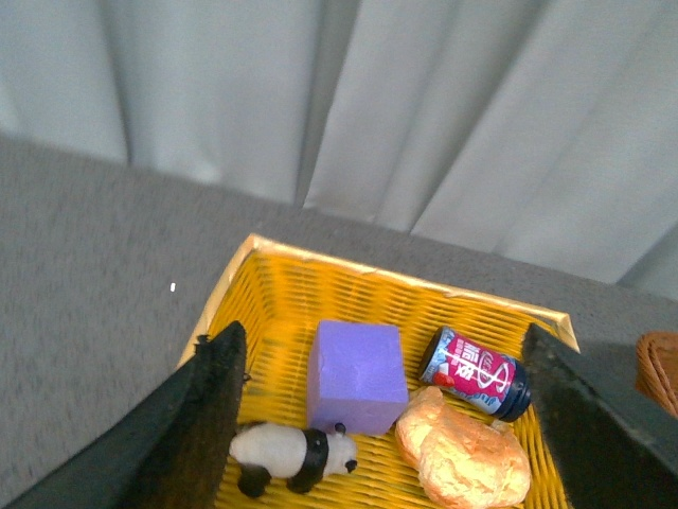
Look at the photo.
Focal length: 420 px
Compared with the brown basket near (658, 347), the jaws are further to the left in the image.
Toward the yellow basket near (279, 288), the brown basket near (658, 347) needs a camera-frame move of 330 millimetres left, 52 millimetres up and 10 millimetres back.
